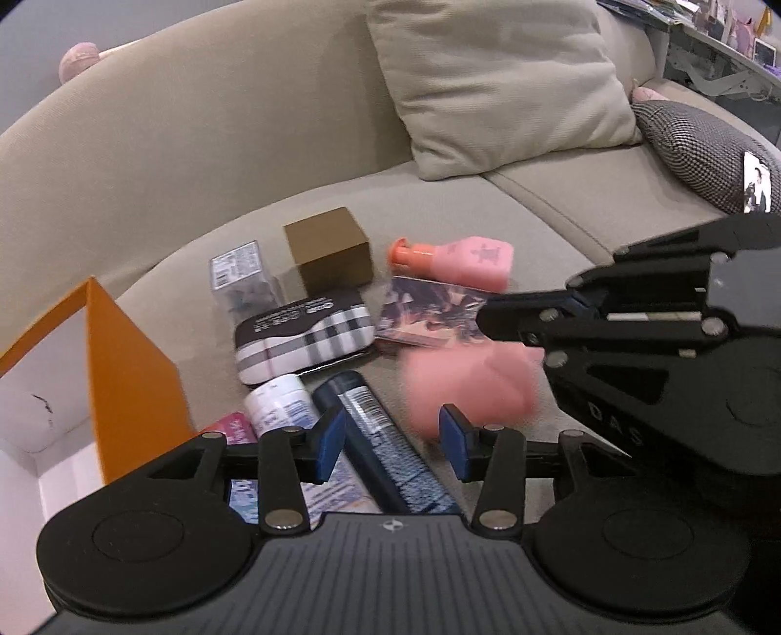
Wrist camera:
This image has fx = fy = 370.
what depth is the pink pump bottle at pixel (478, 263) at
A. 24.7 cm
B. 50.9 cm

A

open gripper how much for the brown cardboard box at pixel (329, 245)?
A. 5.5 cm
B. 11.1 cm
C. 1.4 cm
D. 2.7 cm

A

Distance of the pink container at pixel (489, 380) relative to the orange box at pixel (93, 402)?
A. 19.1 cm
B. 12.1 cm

A

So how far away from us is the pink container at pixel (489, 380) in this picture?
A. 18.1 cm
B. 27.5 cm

A

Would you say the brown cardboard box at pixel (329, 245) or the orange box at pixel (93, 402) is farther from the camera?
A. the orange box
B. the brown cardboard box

B

